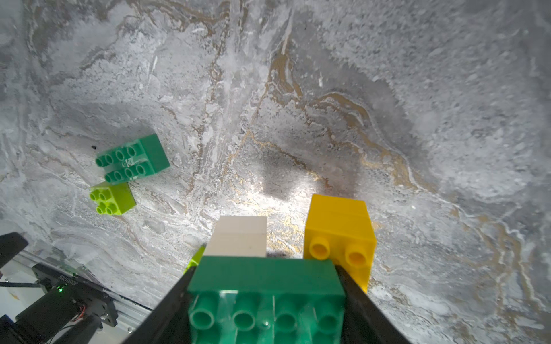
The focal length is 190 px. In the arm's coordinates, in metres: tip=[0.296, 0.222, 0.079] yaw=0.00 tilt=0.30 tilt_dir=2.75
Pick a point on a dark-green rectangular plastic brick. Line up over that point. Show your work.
Dark-green rectangular plastic brick: pixel (265, 300)
Spot straight below the gripper: (268, 278)
Offset right in the image ≈ 0.004 m
Offset up in the image ≈ 0.012 m, ignoring height (the point only appears below the landing spot because of the viewpoint)
Image right, in the arm's axes = (cos(yaw), sin(yaw)) = (cos(0.00), sin(0.00)) = (1.000, 0.000)
Image up, in the arm's axes = (-sin(yaw), cos(yaw)) = (0.000, 1.000)
Move = offset right × image right + offset up × image up = 0.004 × (1.000, 0.000) + 0.012 × (0.000, 1.000) = (0.004, 0.012) m
New position = tip + move = (0.296, 0.222) + (0.004, 0.012) = (0.300, 0.234) m
Distance to move = √(0.004² + 0.012²) = 0.013 m
Lined up before moving (within 0.02 m)? 0.013 < 0.02, so yes
